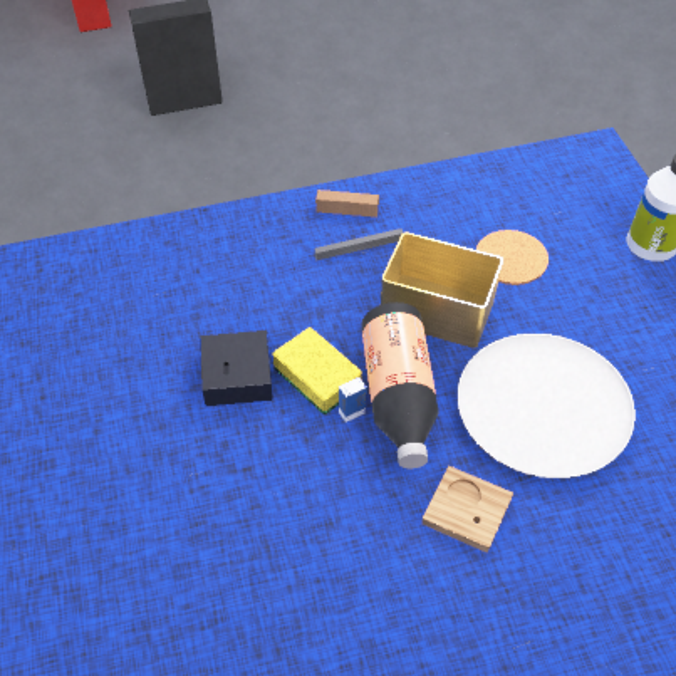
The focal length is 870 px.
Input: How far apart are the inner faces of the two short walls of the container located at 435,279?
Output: 116 mm
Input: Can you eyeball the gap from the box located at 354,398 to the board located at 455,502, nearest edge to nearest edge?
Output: 112 mm
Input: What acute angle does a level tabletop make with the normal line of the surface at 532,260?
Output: 90 degrees
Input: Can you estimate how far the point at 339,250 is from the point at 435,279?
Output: 126 mm
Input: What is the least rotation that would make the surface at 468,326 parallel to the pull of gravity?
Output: 0 degrees
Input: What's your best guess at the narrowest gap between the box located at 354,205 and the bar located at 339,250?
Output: 40 mm
